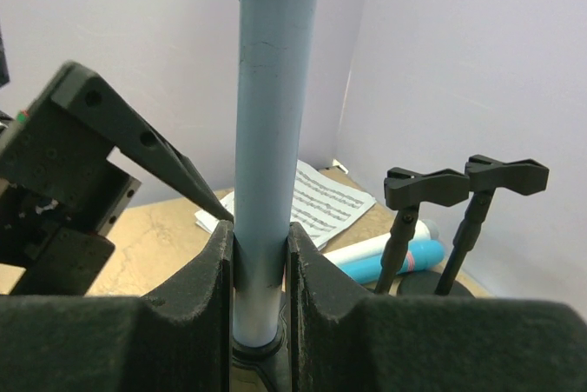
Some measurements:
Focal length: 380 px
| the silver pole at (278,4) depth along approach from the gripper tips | 0.6 centimetres |
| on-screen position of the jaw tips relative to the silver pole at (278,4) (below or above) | below |
